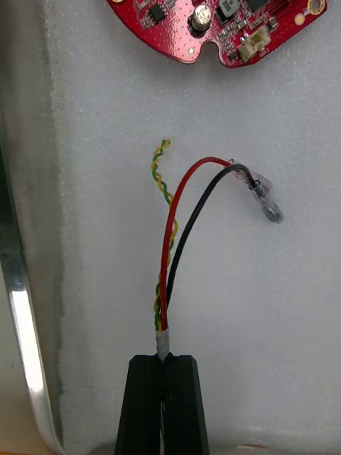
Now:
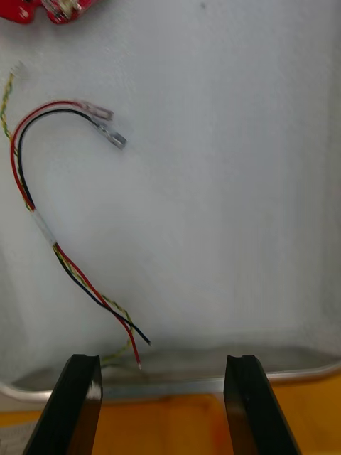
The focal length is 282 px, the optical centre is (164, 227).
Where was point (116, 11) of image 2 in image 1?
[301, 52]
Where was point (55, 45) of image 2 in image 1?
[210, 88]
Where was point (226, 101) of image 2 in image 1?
out of view
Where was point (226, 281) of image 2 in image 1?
out of view
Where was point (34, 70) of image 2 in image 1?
[176, 114]
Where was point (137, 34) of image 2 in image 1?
[321, 84]
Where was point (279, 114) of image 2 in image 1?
out of view
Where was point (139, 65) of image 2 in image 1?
[313, 123]
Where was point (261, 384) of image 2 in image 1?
on the gripper
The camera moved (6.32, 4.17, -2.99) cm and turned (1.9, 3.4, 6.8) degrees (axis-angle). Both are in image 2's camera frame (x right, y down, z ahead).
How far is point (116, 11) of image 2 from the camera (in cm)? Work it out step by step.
Match in image 1: (301, 52)
Lens distortion: too large to triangulate
Depth by eye ≈ 14.3 cm
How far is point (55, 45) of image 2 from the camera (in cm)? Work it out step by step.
Match in image 1: (210, 88)
Lens distortion: small
Corrected for the turn = (210, 88) rotated by (-1.9, -3.4, -6.8) degrees = (177, 97)
Disparity in x = 177 − 55 = 122 px
Pixels from centre = 177 − 164 = 13 px
Depth = (focal length × move right − pixels from centre × move ahead) / disparity = (282 × 6.32 − 13 × (-2.99)) / 122 = (1782.24 − (-38.87)) / 122 = 1821.11 / 122 = 14.9 cm
